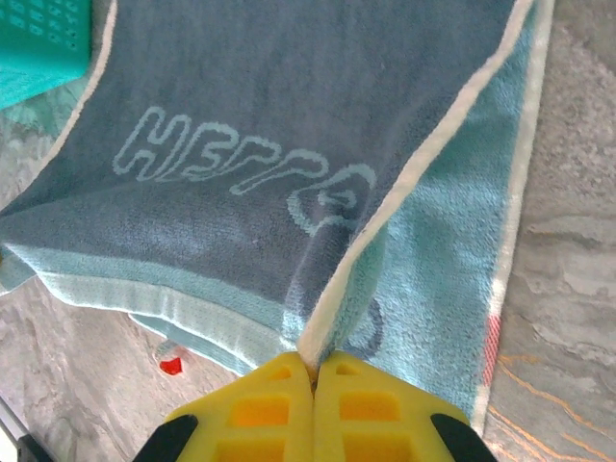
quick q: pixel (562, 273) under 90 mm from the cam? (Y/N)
N.
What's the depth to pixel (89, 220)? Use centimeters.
17.9 cm.
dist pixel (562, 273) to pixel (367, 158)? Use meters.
0.084 m.
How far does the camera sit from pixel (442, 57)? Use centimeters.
14.6 cm.
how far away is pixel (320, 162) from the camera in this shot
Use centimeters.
17.3 cm.
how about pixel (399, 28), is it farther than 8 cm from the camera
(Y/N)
Y.
